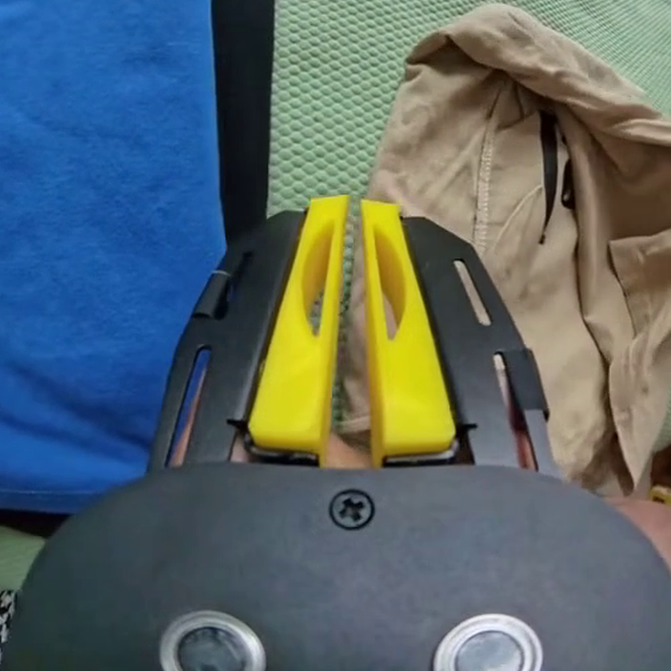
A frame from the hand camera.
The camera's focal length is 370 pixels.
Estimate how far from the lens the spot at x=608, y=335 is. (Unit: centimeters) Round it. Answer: 26cm
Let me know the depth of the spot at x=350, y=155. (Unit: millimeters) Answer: 198mm
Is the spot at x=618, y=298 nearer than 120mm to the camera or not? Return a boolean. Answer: false
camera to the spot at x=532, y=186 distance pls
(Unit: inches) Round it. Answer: 9in
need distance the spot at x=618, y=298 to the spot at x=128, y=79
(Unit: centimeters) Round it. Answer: 36cm
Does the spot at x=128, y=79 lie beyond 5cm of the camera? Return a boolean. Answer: true
